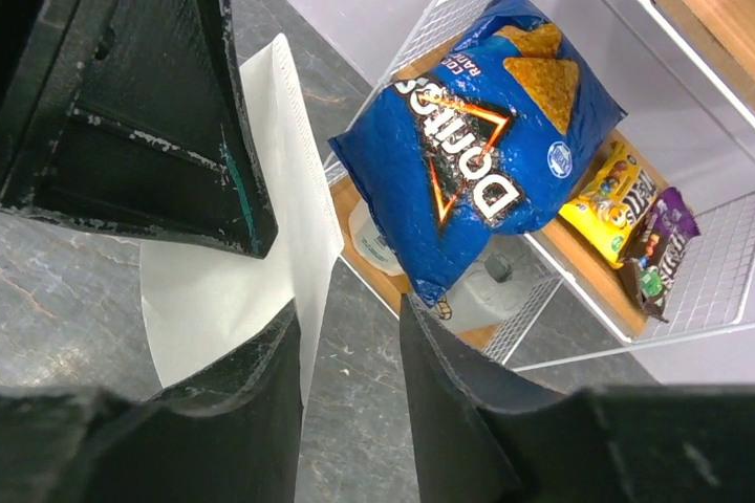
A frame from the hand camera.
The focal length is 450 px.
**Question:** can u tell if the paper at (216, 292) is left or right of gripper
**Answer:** Left

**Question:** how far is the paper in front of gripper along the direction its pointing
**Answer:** 0.4 in

